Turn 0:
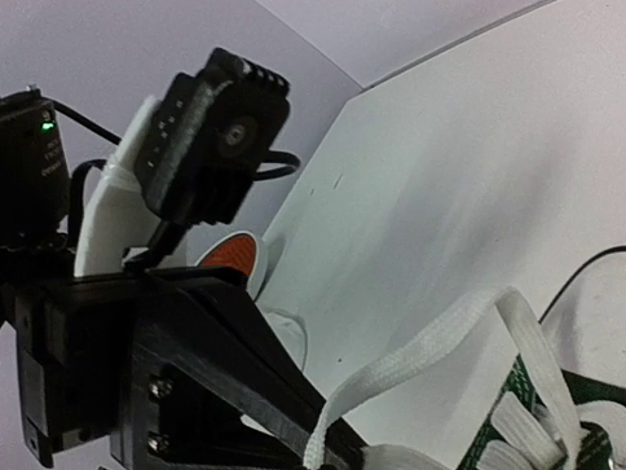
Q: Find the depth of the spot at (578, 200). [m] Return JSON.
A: {"estimate_m": 0.208}
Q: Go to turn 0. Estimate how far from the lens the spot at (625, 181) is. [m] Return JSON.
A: {"estimate_m": 0.186}
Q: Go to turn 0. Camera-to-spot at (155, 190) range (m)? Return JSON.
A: {"estimate_m": 0.129}
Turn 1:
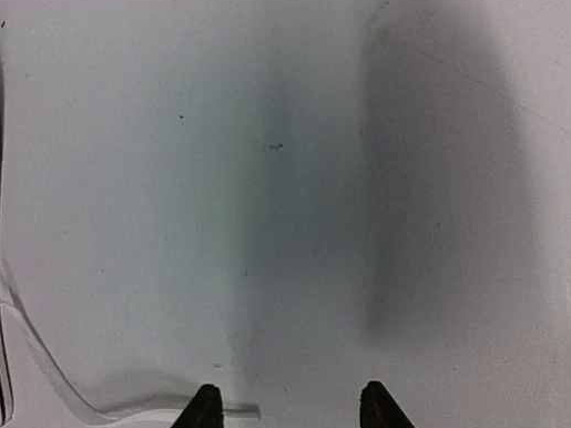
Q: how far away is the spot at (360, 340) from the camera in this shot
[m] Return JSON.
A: {"estimate_m": 0.108}
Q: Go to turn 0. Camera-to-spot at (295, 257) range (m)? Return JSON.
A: {"estimate_m": 0.492}
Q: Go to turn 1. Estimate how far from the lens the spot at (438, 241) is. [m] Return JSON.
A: {"estimate_m": 0.100}
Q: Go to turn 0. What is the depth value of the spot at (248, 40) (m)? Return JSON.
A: {"estimate_m": 0.667}
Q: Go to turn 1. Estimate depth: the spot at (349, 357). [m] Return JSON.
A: {"estimate_m": 0.109}
